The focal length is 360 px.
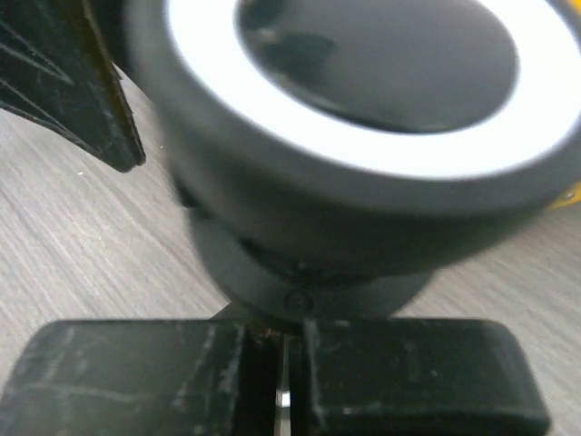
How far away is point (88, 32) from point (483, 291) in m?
0.268

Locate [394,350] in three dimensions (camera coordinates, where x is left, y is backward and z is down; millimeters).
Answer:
(-11, -39, 15)

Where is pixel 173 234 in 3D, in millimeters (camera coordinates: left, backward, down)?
(92, -276, 13)

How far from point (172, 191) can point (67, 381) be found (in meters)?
0.277

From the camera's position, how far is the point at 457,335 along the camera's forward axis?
0.040 metres

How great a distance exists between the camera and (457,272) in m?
0.261

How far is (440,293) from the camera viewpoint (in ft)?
0.822

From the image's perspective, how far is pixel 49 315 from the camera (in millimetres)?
239

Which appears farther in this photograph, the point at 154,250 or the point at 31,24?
the point at 154,250

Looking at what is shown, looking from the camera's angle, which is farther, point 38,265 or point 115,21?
point 38,265

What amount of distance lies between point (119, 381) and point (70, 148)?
1.161 ft

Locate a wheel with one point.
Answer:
[363,82]

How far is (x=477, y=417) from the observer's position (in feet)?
0.116

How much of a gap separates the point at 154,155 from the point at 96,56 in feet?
0.738

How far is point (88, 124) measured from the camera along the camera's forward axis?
0.411ft

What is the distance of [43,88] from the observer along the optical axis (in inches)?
4.59

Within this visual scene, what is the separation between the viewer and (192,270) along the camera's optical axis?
0.852 feet

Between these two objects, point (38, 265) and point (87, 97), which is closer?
point (87, 97)
